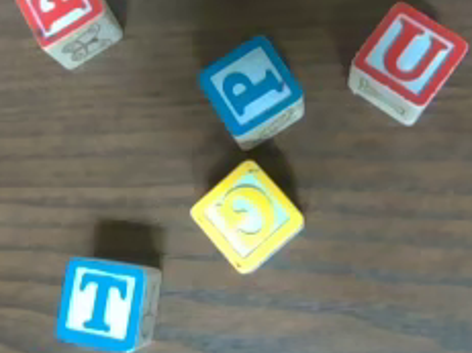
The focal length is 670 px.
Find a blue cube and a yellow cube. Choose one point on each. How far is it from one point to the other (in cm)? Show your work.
Blue cube: pixel (248, 82), depth ≈ 24.4 cm
Yellow cube: pixel (248, 219), depth ≈ 23.5 cm
Offset in the image plane ≈ 4.9 cm
Depth offset = 24.4 − 23.5 = 0.9 cm
Total distance = √(offset in the image plane² + depth offset²) = √(4.9² + 0.9²) = 5.0 cm
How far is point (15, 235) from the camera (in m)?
0.28
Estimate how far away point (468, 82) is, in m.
0.26
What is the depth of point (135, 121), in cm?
28.2
